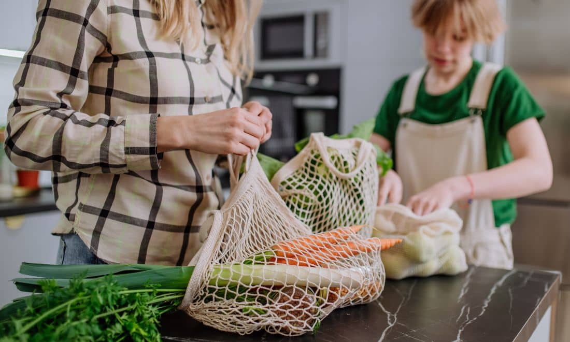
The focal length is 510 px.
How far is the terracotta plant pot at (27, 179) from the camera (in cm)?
180.5
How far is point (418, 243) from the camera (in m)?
0.98
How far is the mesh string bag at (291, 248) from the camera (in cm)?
70.0
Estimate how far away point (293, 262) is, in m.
0.70
